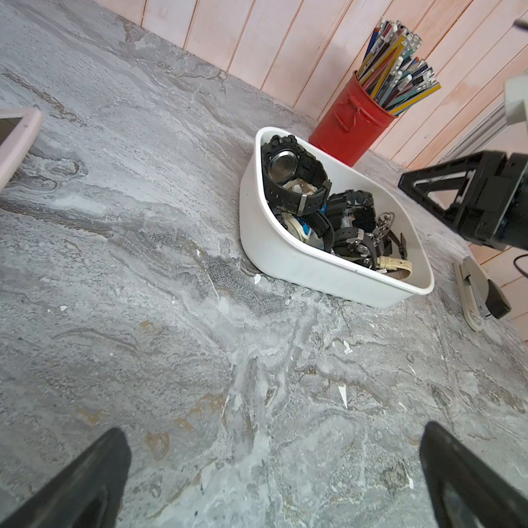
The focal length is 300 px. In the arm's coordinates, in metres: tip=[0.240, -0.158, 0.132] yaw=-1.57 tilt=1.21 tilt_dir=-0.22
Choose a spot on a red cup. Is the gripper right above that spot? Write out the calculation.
Red cup: pixel (353, 124)
Where the gripper would land: (170, 478)
Error right in the picture ≈ 0.156 m
Error up in the picture ≈ 0.412 m
Picture right, in the arm's axes = (cos(yaw), sin(yaw)) = (cos(-1.57), sin(-1.57)) = (0.001, -1.000)
Picture up, in the arm's axes = (-sin(yaw), cos(yaw)) = (1.000, 0.001)
Move = error right × picture right + error up × picture up = 0.156 × (0.001, -1.000) + 0.412 × (1.000, 0.001) = (0.412, -0.156) m
Target = tip + move = (0.240, -0.158) + (0.412, -0.156) = (0.652, -0.314) m
Distance to move = √(0.412² + (-0.156)²) = 0.441 m
Lined up (within 0.02 m)? 0.441 ≥ 0.02, so no
